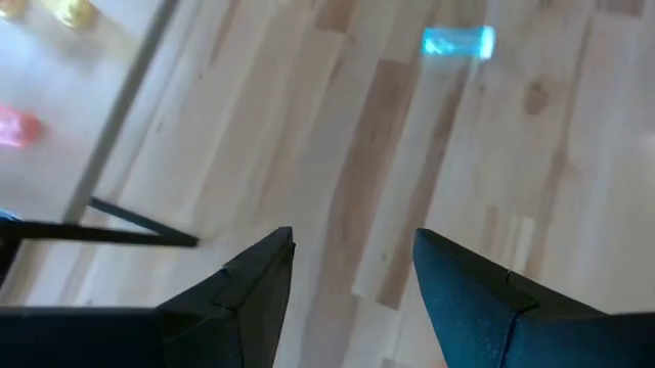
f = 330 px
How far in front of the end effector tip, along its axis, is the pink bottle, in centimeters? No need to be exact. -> 10 centimeters
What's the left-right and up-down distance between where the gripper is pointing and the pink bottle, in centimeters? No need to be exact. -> left by 20 centimeters, up by 2 centimeters
